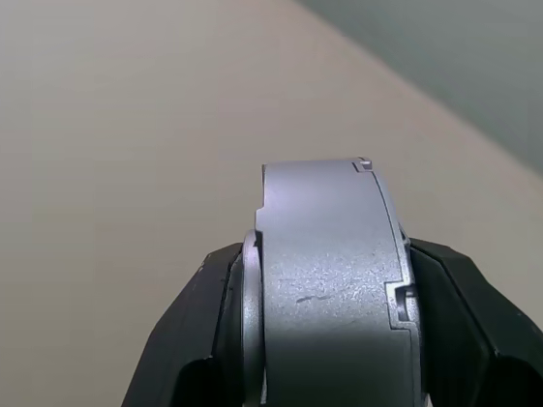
Say the depth of the point at (190, 316).
1) 7 cm
2) 2 cm
3) 15 cm
4) 3 cm
1
What distance is the round grey metal disc near (333, 294) from the camera at?
1) 3 cm
2) 8 cm
2
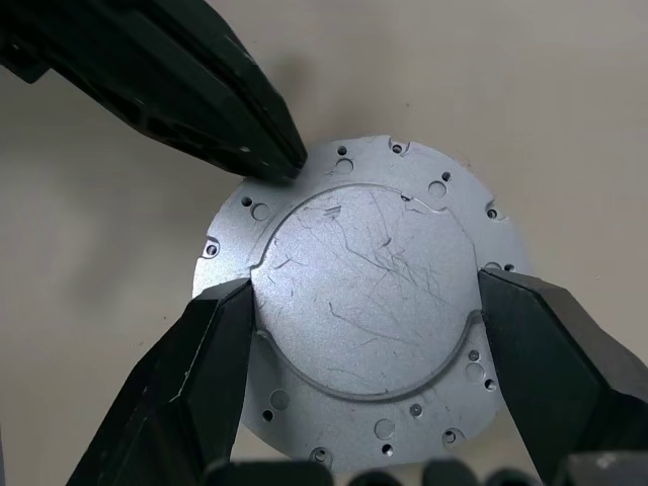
Say the depth of the round silver lid near (369, 305).
1) 17 cm
2) 3 cm
3) 10 cm
4) 5 cm
3
What distance is the point at (308, 229) from the camera at?
1) 5 cm
2) 20 cm
3) 10 cm
4) 38 cm
3
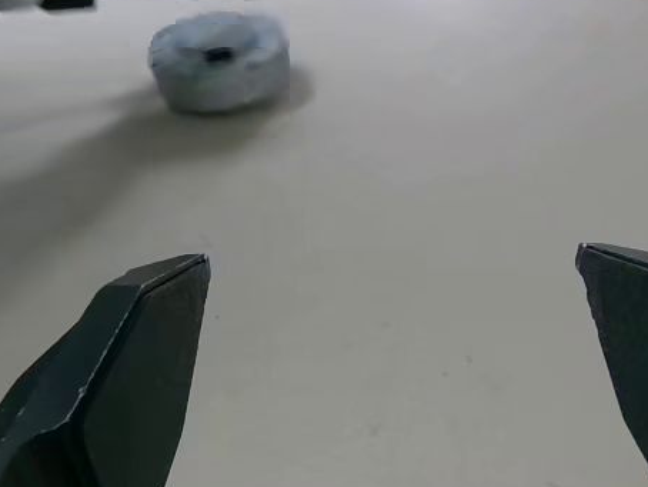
Say the depth of the lid near (220, 63).
1) 13 cm
2) 35 cm
3) 57 cm
4) 22 cm
2
What distance is the point at (167, 89) from the camera at?
1) 23 cm
2) 36 cm
2
